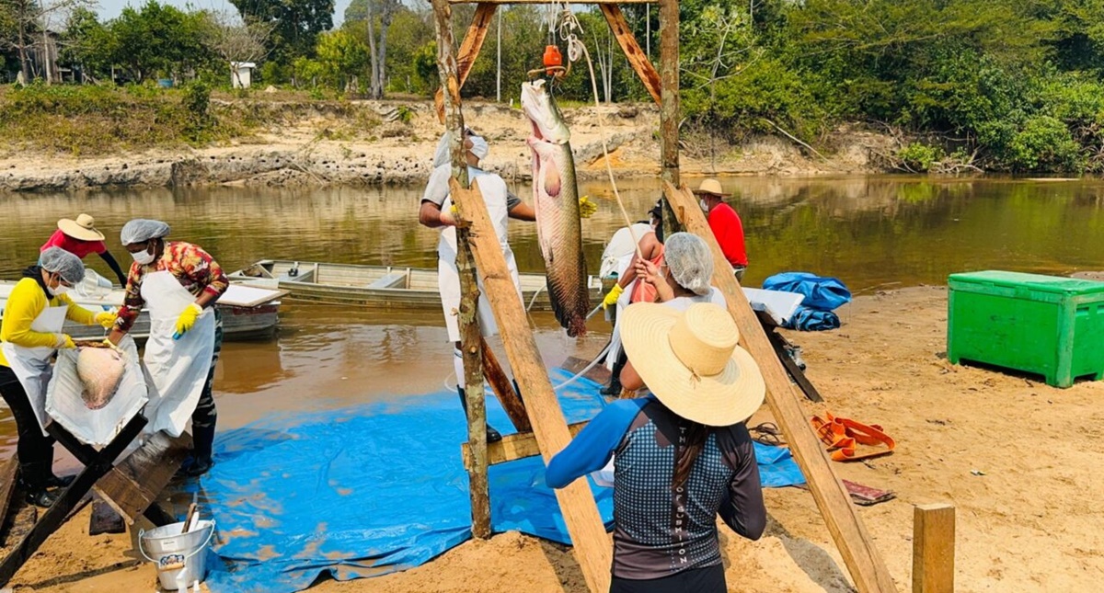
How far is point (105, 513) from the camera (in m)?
5.402
